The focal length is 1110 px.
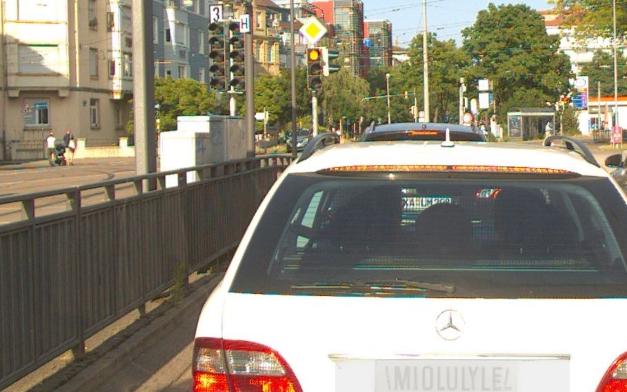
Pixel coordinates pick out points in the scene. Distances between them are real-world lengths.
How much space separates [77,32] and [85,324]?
241 ft

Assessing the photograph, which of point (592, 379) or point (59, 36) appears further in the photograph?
point (59, 36)

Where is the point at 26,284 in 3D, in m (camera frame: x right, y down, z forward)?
(-1.40, 0.41, 5.76)

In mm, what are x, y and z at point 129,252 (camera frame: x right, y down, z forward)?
(-1211, 350, 7644)

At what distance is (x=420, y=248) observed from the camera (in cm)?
330

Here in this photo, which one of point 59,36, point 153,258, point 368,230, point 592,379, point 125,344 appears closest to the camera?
point 592,379

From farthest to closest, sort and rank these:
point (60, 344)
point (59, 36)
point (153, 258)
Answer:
point (59, 36), point (153, 258), point (60, 344)

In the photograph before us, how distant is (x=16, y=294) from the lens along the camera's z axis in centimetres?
564

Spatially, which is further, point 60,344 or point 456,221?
point 60,344

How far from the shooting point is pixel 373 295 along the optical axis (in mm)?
3354

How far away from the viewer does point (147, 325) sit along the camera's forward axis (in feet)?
25.5

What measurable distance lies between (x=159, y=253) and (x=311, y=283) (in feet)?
17.0

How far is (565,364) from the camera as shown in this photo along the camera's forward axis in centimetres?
323

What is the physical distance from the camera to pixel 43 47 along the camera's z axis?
251 feet

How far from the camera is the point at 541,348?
330 centimetres

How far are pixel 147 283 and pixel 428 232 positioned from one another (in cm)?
489

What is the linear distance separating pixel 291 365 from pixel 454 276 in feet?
1.86

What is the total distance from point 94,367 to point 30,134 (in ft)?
239

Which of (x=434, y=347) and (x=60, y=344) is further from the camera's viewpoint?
(x=60, y=344)

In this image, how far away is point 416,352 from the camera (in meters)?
3.27

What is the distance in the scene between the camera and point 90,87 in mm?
79983

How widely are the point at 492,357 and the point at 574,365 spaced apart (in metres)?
0.24

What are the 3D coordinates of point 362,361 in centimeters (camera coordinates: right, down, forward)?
(15, 46, 328)
